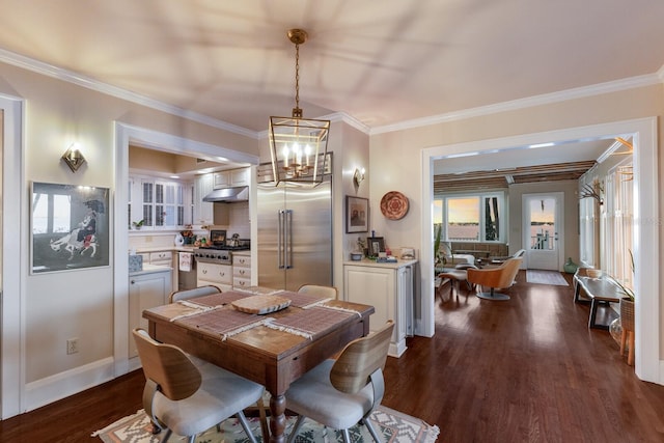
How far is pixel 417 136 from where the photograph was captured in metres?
3.78

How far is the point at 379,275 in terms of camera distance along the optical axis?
11.1ft

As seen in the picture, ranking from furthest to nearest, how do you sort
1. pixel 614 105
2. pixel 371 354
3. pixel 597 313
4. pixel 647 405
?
pixel 597 313 → pixel 614 105 → pixel 647 405 → pixel 371 354

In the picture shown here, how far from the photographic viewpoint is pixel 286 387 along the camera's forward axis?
1.47 meters

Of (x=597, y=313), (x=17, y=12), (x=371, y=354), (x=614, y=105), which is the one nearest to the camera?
(x=371, y=354)

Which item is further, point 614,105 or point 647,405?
point 614,105

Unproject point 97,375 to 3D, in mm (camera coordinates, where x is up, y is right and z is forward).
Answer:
(-1327, -2030, 2672)

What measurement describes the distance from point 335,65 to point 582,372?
3.49m

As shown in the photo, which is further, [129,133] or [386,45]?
[129,133]

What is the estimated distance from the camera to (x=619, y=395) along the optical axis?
8.09ft

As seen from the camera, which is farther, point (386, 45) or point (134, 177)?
point (134, 177)

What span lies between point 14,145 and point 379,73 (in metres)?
2.83

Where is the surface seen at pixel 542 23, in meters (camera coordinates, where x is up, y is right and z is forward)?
(1.24, 1.31, 1.93)

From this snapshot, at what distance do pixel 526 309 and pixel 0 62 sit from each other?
21.7 ft

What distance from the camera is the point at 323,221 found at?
3650 millimetres

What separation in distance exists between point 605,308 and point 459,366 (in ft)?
11.9

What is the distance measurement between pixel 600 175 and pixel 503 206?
12.2ft

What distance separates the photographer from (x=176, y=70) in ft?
8.21

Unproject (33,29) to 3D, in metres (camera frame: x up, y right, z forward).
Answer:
(1.23, -1.91, 1.98)

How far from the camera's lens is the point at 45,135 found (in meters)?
2.42

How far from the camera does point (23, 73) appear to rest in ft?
7.60

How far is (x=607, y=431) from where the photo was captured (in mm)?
2066

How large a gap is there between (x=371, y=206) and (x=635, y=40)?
2.74 meters
